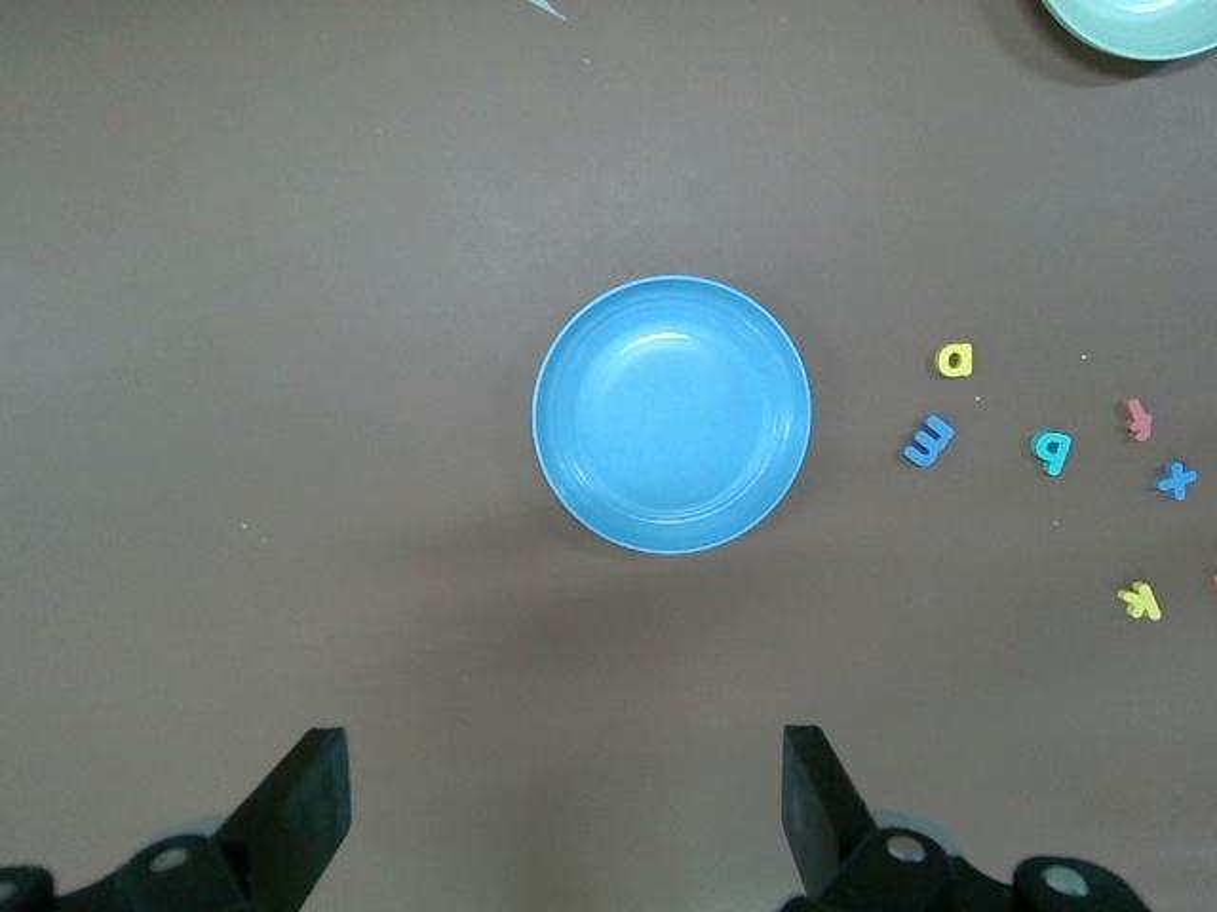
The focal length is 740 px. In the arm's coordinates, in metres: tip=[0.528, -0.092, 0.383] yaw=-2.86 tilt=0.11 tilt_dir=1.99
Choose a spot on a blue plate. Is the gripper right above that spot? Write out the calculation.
Blue plate: at (670, 415)
Where the gripper would land: (592, 448)
Error right in the picture ~ 0.058 m
Error up in the picture ~ 0.023 m
Picture right, in the arm's axes = (cos(yaw), sin(yaw)) = (cos(-2.86), sin(-2.86)) = (-0.961, -0.278)
Picture up, in the arm's axes = (-sin(yaw), cos(yaw)) = (0.278, -0.961)
Move = error right * picture right + error up * picture up = 0.058 * (-0.961, -0.278) + 0.023 * (0.278, -0.961) = (-0.049, -0.038) m
Goal = tip + move = (0.528, -0.092) + (-0.049, -0.038) = (0.479, -0.130) m
Distance to move = sqrt((-0.049)**2 + (-0.038)**2) = 0.062 m
Lined up (within 0.02 m)? 0.062 >= 0.02, so no
